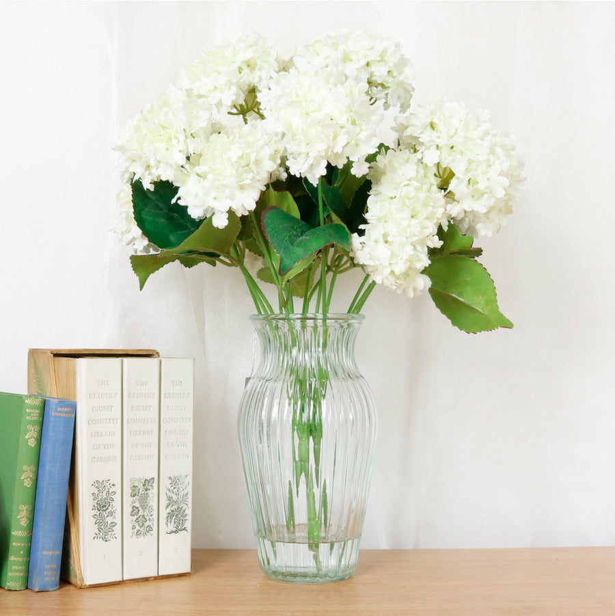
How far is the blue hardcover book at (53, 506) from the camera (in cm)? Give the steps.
Edge pixels: (61, 399), (42, 591)
Real span ≈ 20.9 cm
Span in the image = √((61 - 42)² + (591 - 399)²) = 193 px
Focal length ≈ 720 px
Distance from the camera = focal length · real span / span in the image = 720 · 20.9 / 193 = 78.0 cm
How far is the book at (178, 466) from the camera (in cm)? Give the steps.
Edge pixels: (177, 358), (174, 574)
Real span ≈ 25.2 cm
Span in the image = √((177 - 174)² + (574 - 358)²) = 216 px
Distance from the camera = focal length · real span / span in the image = 720 · 25.2 / 216 = 84.0 cm
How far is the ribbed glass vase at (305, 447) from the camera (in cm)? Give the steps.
Edge pixels: (305, 314), (305, 582)
Real span ≈ 31.0 cm
Span in the image = 582 - 314 = 268 px
Distance from the camera = focal length · real span / span in the image = 720 · 31.0 / 268 = 83.3 cm
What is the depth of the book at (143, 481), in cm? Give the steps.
Edge pixels: (140, 358), (140, 578)
Real span ≈ 24.9 cm
Span in the image = 578 - 358 = 220 px
Distance from the camera = focal length · real span / span in the image = 720 · 24.9 / 220 = 81.5 cm
